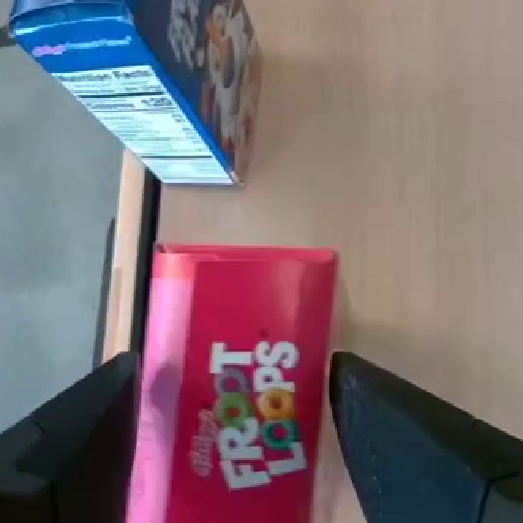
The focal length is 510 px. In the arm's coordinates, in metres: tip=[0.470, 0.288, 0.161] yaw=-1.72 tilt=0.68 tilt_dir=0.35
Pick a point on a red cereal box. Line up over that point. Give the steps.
Red cereal box: at (239, 403)
Going straight down, the gripper lands at: (243, 378)
Error right in the picture ≈ 0.001 m
Error up in the picture ≈ -0.005 m
Picture right, in the arm's axes = (cos(yaw), sin(yaw)) = (cos(-1.72), sin(-1.72)) = (-0.149, -0.989)
Picture up, in the arm's axes = (-sin(yaw), cos(yaw)) = (0.989, -0.149)
Move = error right × picture right + error up × picture up = 0.001 × (-0.149, -0.989) + (-0.005) × (0.989, -0.149) = (-0.005, 0.000) m
Target = tip + move = (0.470, 0.288) + (-0.005, 0.000) = (0.465, 0.288) m
Length of the move = √((-0.005)² + 0.000²) = 0.005 m
Already lined up (within 0.02 m)? 0.005 < 0.02, so yes
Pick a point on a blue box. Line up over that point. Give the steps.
Blue box: at (146, 79)
Going straight down, the gripper lands at: (243, 378)
Error right in the picture ≈ -0.032 m
Error up in the picture ≈ 0.091 m
Picture right, in the arm's axes = (cos(yaw), sin(yaw)) = (cos(-1.72), sin(-1.72)) = (-0.149, -0.989)
Picture up, in the arm's axes = (-sin(yaw), cos(yaw)) = (0.989, -0.149)
Move = error right × picture right + error up × picture up = -0.032 × (-0.149, -0.989) + 0.091 × (0.989, -0.149) = (0.095, 0.018) m
Target = tip + move = (0.470, 0.288) + (0.095, 0.018) = (0.565, 0.306) m
Length of the move = √(0.095² + 0.018²) = 0.097 m
Already lined up (within 0.02 m)? 0.097 ≥ 0.02, so no
